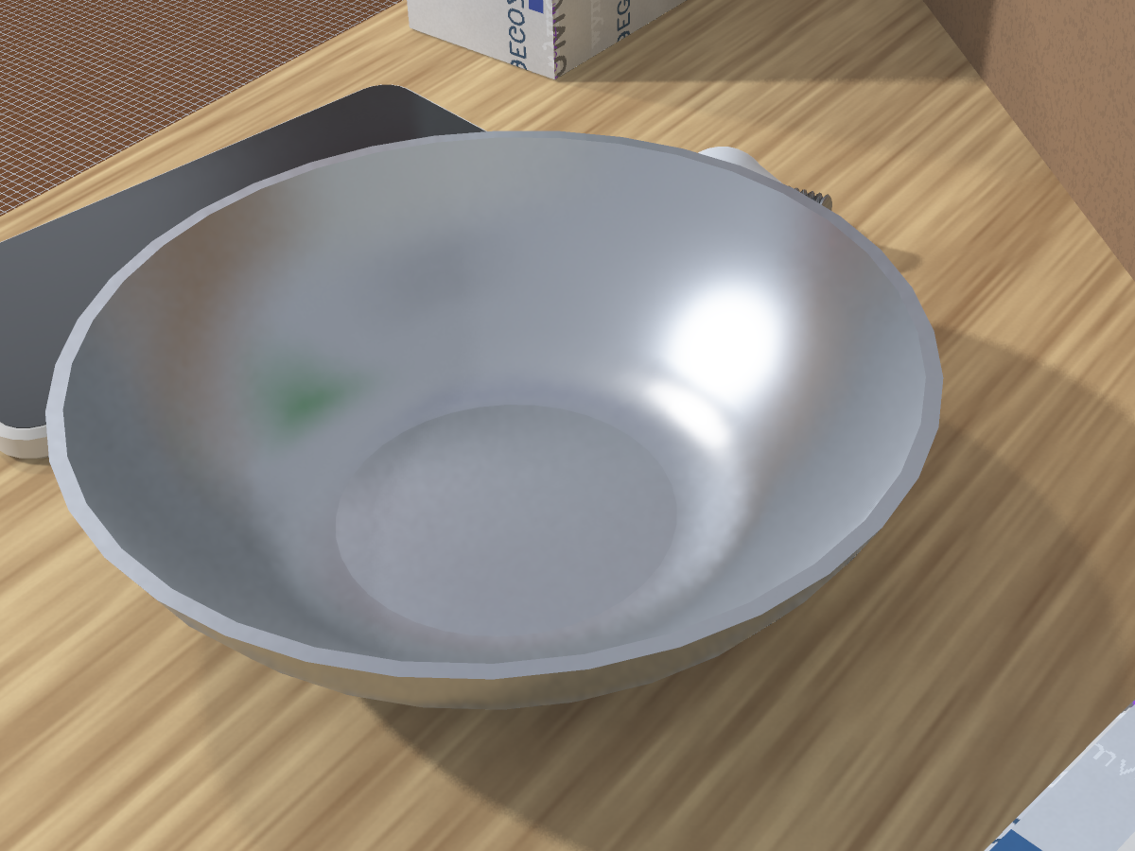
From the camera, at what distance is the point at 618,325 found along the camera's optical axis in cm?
35.2

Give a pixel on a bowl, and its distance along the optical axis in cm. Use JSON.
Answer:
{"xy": [495, 414], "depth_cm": 34.4}

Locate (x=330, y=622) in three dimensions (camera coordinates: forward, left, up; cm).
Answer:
(29.6, 4.3, -3.6)

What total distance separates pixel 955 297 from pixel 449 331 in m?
0.119

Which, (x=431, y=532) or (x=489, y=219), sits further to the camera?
(x=489, y=219)

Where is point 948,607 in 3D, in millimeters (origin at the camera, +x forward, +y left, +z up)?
(303, -71, -34)

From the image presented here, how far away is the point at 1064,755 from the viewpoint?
0.275m

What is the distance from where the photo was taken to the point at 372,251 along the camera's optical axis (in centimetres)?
35.3

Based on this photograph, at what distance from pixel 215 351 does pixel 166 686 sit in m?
0.072

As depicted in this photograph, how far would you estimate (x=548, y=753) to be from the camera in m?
0.279

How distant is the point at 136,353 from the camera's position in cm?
31.3

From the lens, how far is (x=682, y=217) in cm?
34.8

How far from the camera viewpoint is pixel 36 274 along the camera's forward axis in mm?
382

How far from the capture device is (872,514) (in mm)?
258

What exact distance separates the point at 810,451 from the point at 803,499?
1.3 centimetres

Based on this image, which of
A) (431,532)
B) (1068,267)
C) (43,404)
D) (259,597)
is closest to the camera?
(259,597)

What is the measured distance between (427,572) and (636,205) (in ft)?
0.318
